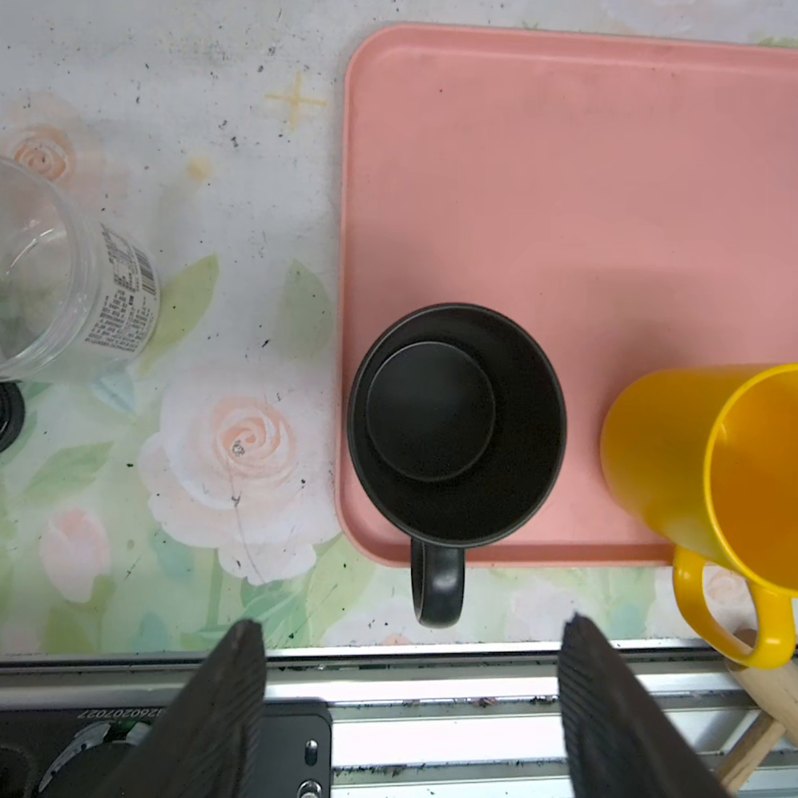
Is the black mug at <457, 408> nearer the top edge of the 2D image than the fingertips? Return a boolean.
true
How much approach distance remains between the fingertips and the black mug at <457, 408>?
17.7 cm
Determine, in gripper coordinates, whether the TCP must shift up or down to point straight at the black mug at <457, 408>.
down
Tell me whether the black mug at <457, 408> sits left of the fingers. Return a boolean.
false
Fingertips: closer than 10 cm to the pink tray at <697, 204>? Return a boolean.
false
